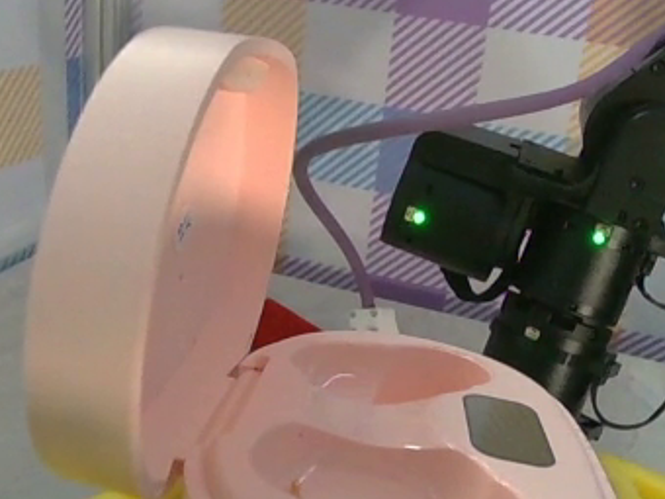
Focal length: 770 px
Which is nearer in depth, pixel <433, 132> or pixel <353, 122>? Answer: pixel <433, 132>
dist pixel <466, 247> to pixel <308, 316>? Answer: 322 mm
From the camera, how far is pixel <38, 34>? Answer: 727 mm
Give the 3D distance separating pixel <433, 132> and pixel <313, 24>. Answer: 408 mm
Checking: how far is pixel <313, 24> from my camera right now? Answer: 738 mm
How far back is pixel <308, 316> relative to pixel <466, 247>, as seen by the camera? Answer: 305 mm
is pixel <450, 224> closer than 520 mm to the camera
Yes or no? Answer: yes
